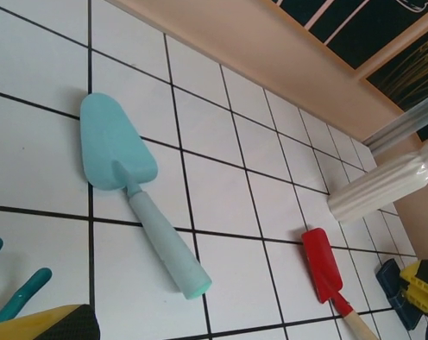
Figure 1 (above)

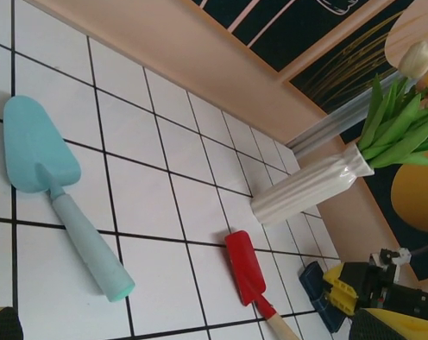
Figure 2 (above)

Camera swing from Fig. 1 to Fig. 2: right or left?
Right.
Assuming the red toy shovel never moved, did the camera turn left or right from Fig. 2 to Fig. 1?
Left.
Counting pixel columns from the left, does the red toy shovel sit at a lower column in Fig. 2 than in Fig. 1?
Yes.
